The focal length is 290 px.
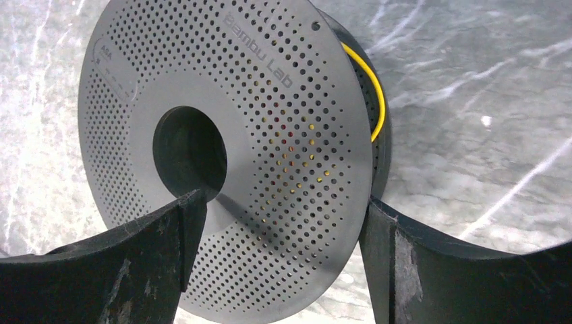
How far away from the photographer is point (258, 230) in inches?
5.68

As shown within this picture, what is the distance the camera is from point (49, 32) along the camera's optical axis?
0.997 ft

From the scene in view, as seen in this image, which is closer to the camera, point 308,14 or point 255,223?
point 308,14

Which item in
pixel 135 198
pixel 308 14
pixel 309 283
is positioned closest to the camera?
pixel 308 14

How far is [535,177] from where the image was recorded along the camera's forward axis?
0.147m

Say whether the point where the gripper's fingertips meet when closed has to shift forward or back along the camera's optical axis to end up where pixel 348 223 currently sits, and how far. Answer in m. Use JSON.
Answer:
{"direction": "back", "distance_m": 0.026}

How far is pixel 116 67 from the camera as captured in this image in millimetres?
169

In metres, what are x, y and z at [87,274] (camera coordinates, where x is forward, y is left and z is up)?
(0.062, 0.044, -0.024)

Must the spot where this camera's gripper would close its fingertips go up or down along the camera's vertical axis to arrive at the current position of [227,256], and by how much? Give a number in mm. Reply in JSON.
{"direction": "down", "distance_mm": 33}

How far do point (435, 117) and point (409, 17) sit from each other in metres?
0.056

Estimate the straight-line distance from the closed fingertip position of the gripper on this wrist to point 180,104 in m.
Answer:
0.070

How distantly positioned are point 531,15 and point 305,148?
12.5cm

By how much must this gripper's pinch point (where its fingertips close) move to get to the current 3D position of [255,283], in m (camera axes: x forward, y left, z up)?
(0.002, 0.013, -0.045)

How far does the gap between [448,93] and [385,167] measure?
53mm

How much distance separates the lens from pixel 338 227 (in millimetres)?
126

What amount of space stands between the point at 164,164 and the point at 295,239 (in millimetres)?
92

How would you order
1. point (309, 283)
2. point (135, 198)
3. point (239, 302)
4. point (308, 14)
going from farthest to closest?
point (135, 198), point (239, 302), point (309, 283), point (308, 14)

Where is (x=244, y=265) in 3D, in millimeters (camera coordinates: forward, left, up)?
(153, 24, -55)

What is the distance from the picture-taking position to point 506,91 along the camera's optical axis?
14.6 centimetres

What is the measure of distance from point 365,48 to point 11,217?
1.779ft

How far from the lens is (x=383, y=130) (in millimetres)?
172

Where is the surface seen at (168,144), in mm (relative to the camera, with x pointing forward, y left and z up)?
(173, 72, 9)

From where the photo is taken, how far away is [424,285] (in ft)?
0.232

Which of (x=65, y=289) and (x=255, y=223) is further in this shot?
(x=255, y=223)

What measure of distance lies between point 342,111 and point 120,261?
89 mm

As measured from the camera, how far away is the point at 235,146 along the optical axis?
0.141 m

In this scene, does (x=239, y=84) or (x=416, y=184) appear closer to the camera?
(x=239, y=84)
